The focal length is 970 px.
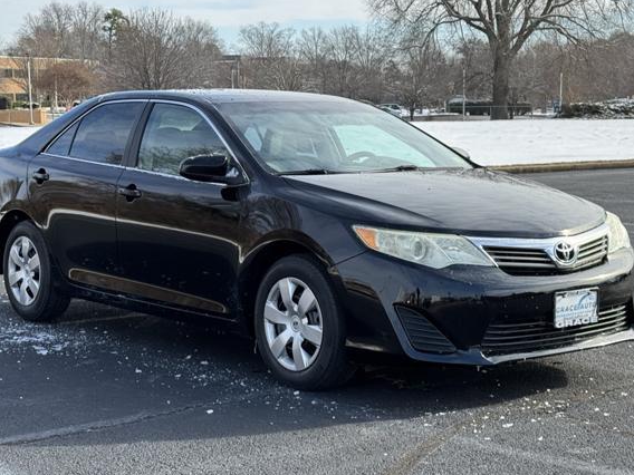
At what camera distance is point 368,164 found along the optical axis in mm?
5787

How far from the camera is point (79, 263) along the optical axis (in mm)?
6343

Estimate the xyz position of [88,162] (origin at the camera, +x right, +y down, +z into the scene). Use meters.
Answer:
(-1.50, -0.50, 6.37)

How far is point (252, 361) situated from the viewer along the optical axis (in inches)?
222

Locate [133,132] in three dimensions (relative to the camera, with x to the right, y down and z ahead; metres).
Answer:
(-1.17, -0.67, 6.15)

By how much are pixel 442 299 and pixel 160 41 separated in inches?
1863

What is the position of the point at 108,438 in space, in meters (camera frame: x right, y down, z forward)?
(-0.92, 0.89, 4.30)

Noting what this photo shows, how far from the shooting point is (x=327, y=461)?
13.1 ft

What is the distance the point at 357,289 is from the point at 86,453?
146 centimetres

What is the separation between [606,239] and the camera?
16.8 ft

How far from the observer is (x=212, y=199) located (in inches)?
212

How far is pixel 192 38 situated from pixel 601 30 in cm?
2251

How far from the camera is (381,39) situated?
53.1 meters

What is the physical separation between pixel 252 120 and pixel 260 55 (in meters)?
69.4

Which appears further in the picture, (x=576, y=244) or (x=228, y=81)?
(x=228, y=81)

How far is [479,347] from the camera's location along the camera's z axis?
4603 mm

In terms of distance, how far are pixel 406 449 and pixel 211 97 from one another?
277cm

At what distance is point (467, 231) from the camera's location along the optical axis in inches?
182

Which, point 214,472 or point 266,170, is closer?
point 214,472

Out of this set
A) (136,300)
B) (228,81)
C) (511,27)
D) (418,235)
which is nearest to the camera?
(418,235)

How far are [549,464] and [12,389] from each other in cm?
279

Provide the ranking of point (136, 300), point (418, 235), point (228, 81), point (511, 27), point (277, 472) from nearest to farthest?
point (277, 472)
point (418, 235)
point (136, 300)
point (511, 27)
point (228, 81)

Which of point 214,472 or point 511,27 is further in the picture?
point 511,27
